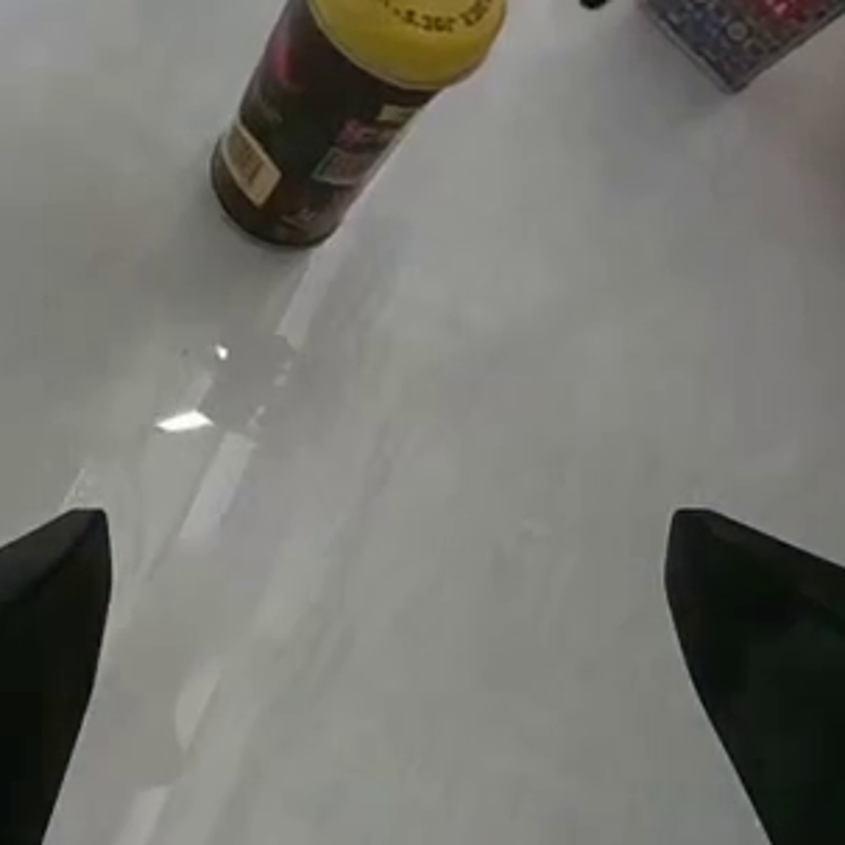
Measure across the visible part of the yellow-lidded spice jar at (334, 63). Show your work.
Actual size ≈ 4.1 cm
Endpoints: (274, 34), (421, 107)
Size in the image = √((421 − 274)² + (107 − 34)²) = 164 px
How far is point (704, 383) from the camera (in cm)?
34.9
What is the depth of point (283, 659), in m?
0.264
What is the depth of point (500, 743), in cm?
28.0
